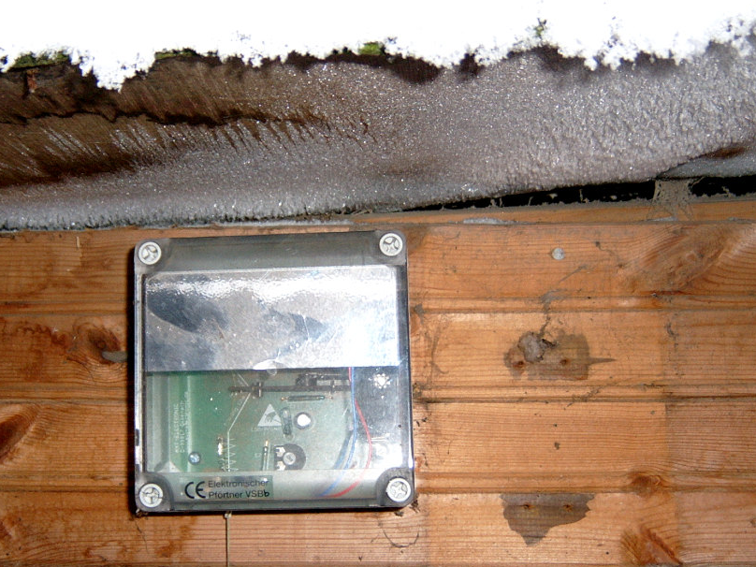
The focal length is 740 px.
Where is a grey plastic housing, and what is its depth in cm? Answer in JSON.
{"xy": [272, 374], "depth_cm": 31.6}
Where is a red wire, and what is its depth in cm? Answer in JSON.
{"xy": [368, 452], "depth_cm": 31.7}
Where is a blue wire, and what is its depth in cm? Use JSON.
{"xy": [349, 441], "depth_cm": 31.6}
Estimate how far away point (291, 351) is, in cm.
31.4
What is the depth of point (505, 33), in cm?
24.2
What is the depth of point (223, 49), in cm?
24.3
